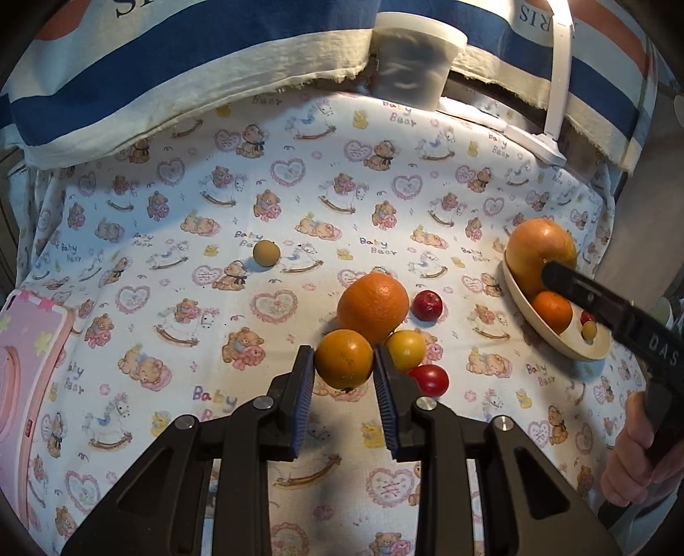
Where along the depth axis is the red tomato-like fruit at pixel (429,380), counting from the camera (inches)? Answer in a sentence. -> The camera is separated from the red tomato-like fruit at pixel (429,380) by 6 in.
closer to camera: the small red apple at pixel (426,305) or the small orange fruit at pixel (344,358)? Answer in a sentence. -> Looking at the small red apple at pixel (426,305) and the small orange fruit at pixel (344,358), what sits nearer the lens is the small orange fruit.
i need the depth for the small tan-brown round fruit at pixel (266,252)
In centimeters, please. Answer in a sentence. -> The estimated depth of the small tan-brown round fruit at pixel (266,252) from the camera is 22 cm.
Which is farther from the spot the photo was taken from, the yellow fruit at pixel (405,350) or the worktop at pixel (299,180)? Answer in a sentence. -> As for the yellow fruit at pixel (405,350) and the worktop at pixel (299,180), the farther away is the worktop.
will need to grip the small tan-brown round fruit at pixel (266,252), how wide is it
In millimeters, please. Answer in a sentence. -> The estimated width of the small tan-brown round fruit at pixel (266,252) is 24 mm.
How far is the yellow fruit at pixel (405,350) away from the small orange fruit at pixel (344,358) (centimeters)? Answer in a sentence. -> From the yellow fruit at pixel (405,350) to the small orange fruit at pixel (344,358) it is 6 cm.
